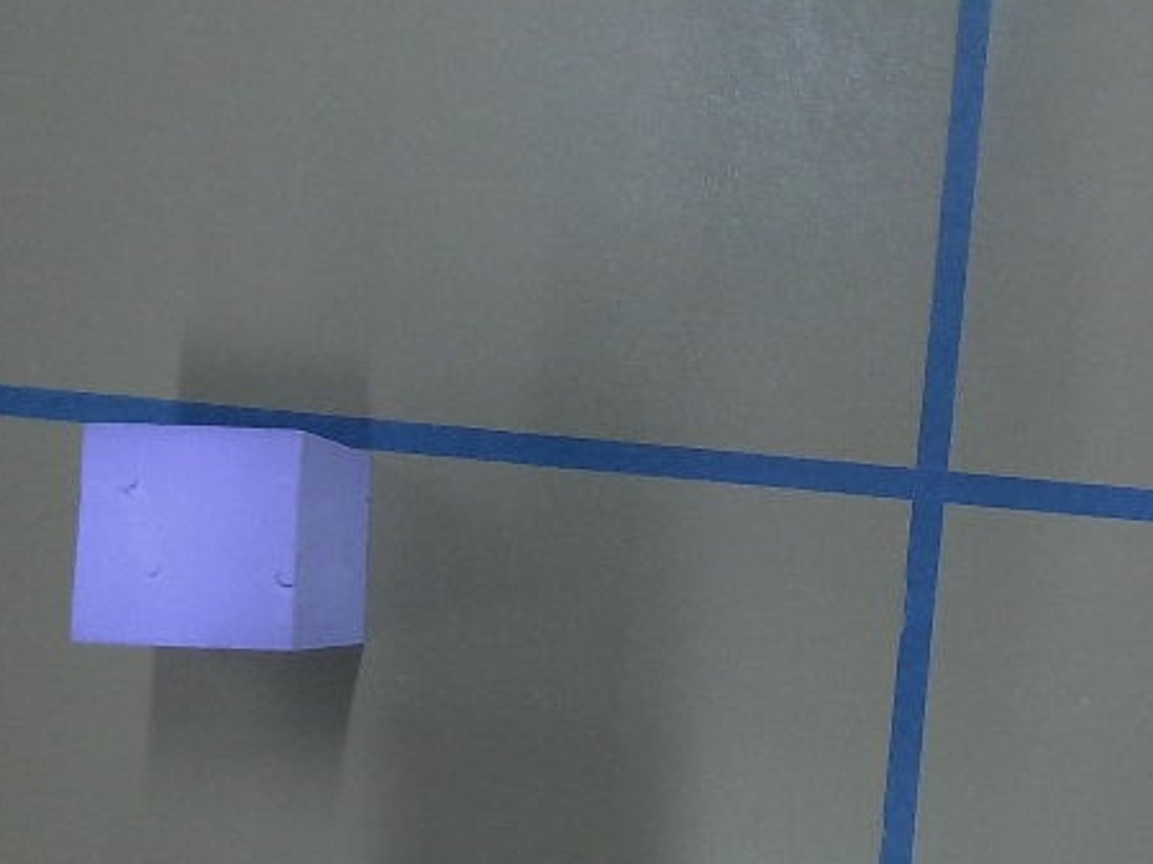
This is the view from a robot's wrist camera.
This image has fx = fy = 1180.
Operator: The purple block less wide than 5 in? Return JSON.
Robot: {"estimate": true}
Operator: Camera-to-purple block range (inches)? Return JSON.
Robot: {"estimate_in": 12.6}
